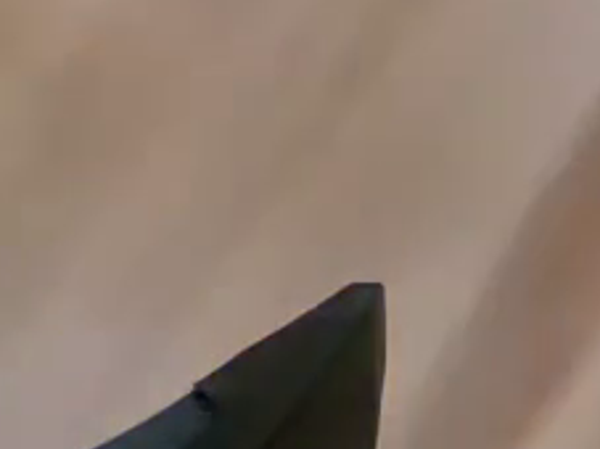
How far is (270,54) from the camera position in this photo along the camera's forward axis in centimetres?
25.3

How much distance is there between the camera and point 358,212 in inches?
10.08

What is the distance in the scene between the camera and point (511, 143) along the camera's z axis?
9.85 inches

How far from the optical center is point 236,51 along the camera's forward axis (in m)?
0.25

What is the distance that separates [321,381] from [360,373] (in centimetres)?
1.3

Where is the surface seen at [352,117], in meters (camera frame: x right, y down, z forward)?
(0.016, -0.031, 0.253)

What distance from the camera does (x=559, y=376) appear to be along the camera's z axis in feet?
0.85

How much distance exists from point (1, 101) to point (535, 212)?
15.5cm

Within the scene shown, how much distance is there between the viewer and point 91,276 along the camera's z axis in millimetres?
264

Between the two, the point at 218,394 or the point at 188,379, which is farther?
the point at 188,379

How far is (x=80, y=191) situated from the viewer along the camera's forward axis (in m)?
0.26

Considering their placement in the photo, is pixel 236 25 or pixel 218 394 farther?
pixel 236 25

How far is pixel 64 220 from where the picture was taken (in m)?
0.26

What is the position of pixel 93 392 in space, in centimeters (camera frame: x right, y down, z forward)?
(-5.7, 4.8, 26.8)

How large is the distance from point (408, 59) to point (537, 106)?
4.1cm

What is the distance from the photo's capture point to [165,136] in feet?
0.84

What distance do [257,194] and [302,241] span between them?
1.9 cm

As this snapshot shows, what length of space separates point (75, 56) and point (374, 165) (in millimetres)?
88

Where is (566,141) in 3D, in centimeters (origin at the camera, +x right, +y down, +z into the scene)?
(8.0, -2.5, 24.9)
